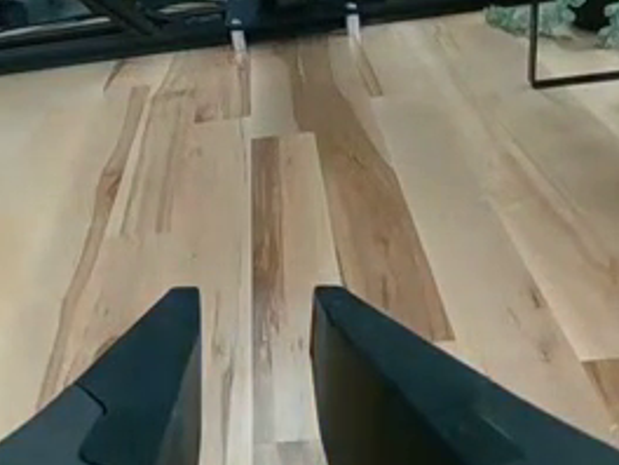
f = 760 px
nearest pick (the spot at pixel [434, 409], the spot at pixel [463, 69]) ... The spot at pixel [434, 409]
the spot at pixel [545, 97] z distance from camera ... 55 centimetres
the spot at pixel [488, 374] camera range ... 33 centimetres
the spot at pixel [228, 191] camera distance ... 48 centimetres
